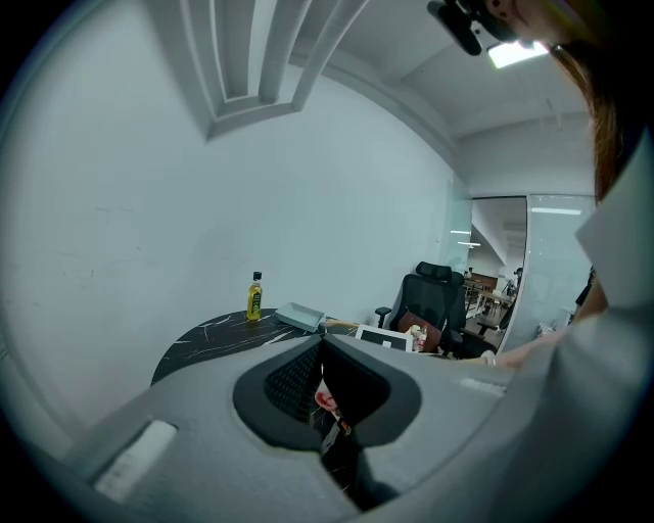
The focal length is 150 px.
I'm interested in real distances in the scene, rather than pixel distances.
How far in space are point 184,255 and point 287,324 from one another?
0.752 meters

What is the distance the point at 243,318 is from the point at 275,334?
171 mm

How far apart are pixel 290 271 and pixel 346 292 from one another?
0.489 meters

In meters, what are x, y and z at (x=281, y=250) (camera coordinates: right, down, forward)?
(-0.274, -0.056, 0.969)

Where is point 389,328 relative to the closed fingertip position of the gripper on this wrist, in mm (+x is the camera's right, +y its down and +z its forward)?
(633, 621, 1258)

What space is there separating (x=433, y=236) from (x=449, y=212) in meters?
0.546

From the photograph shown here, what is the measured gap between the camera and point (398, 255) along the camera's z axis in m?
1.389

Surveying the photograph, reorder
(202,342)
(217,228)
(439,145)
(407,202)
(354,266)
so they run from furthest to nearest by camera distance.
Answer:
(439,145), (407,202), (354,266), (217,228), (202,342)

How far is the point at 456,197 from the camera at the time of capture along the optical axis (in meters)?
1.787

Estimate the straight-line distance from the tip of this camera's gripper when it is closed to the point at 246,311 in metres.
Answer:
0.692

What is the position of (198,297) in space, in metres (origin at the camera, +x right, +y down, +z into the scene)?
(-0.789, 0.241, 0.801)

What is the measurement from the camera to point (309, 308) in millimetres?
779

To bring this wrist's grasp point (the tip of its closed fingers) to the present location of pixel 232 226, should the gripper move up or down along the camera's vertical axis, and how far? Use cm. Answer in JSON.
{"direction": "up", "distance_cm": 25.3}

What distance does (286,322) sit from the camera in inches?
25.38

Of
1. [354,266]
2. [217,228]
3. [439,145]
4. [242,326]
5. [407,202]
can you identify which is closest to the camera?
[242,326]

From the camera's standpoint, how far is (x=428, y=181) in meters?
1.477

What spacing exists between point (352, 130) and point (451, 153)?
6.507 ft

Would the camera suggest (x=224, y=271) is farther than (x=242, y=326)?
Yes

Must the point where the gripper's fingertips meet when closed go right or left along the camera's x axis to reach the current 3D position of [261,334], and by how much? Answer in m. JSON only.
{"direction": "left", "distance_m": 0.245}

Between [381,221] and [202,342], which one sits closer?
[202,342]

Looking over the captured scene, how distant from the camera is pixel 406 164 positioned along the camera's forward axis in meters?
1.304

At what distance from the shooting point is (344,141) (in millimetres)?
1021

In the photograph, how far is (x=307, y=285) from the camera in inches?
42.12

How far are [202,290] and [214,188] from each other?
628 mm

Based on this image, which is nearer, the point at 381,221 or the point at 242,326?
the point at 242,326

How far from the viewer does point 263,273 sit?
37.19 inches

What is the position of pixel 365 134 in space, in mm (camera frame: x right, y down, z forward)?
(351, -1072, 1083)
